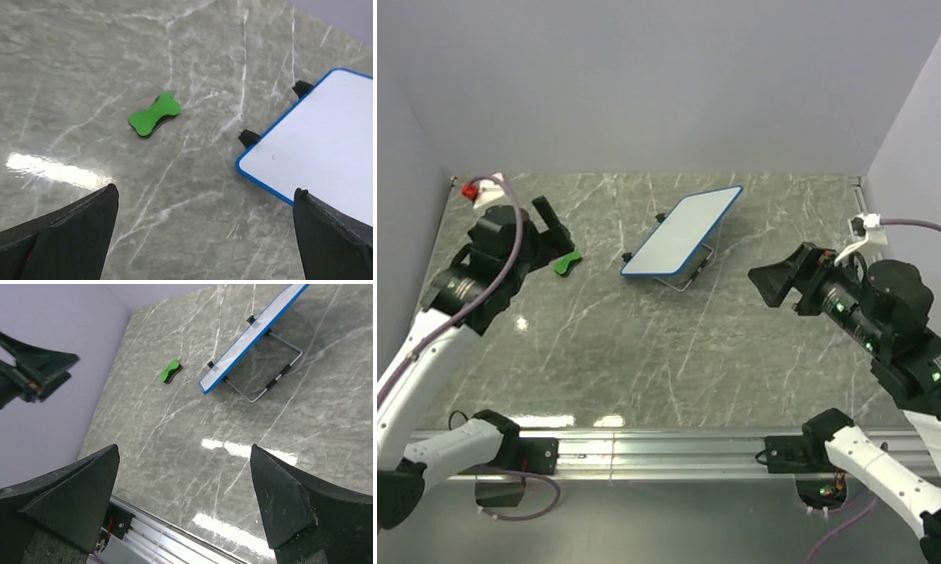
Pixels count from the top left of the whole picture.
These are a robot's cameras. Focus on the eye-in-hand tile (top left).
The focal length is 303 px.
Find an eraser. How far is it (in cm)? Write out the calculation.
Location: (155, 114)
Edges: (134, 129), (175, 99)
Size in pixels = √((175 - 134)² + (129 - 99)²) = 51 px
Physical size ≈ 7.3 cm
Depth = focal length · physical size / size in pixels = 303 · 7.3 / 51 = 43.4 cm
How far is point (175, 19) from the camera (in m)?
0.483
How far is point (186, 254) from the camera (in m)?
0.420
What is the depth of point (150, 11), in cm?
46.9
